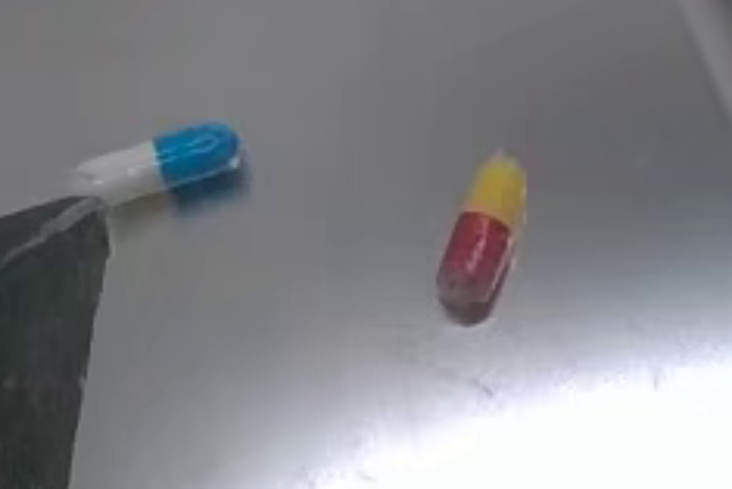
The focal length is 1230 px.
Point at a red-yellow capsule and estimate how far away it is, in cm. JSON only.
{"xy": [493, 213], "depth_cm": 16.1}
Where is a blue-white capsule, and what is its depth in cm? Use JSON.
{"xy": [182, 157], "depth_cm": 17.0}
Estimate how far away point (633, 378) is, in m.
0.151
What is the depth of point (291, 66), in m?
0.185
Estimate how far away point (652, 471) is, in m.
0.144
